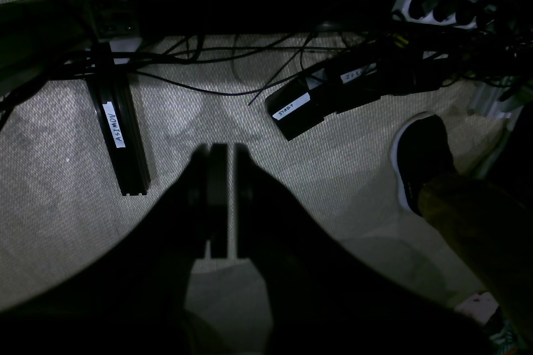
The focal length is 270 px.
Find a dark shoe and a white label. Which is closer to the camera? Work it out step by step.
Dark shoe: pixel (422, 158), depth ~ 61.0 cm
White label: pixel (108, 106), depth ~ 50.5 cm
Compare the depths: 50.5 < 61.0
Closer: white label
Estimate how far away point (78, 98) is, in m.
0.50
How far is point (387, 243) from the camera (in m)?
0.85
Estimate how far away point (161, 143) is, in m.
0.59
